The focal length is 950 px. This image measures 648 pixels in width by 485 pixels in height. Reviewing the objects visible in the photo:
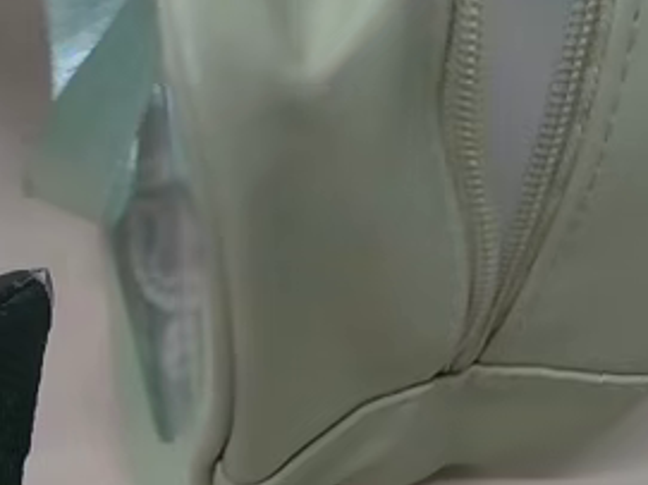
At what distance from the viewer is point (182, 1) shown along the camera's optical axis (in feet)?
0.368

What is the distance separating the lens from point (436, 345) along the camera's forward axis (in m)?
0.151

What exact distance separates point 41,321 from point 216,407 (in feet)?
0.165

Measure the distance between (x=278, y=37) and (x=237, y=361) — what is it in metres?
0.047

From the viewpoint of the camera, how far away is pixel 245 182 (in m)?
0.118

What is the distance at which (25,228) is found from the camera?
24.3 centimetres

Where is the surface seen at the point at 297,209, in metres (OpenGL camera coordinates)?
(-0.003, 0.004, -0.124)

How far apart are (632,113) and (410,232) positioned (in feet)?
0.114

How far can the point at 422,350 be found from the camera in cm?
15.0

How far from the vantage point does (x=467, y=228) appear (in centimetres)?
13.9

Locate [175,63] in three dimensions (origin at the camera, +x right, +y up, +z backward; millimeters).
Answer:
(-18, 22, -113)

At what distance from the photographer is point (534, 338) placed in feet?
0.521

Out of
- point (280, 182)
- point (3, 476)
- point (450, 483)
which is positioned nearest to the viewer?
point (3, 476)

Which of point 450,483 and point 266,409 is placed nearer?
point 266,409

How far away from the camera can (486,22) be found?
0.408 feet

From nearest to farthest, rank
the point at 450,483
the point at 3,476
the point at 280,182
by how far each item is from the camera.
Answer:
the point at 3,476
the point at 280,182
the point at 450,483

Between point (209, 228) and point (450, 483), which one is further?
point (450, 483)

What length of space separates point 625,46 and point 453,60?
23 mm

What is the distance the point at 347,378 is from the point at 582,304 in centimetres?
4.0

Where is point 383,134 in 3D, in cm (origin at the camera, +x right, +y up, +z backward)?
(0.8, 1.4, -12.5)

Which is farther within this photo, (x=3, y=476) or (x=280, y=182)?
(x=280, y=182)

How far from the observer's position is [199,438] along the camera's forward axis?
150mm
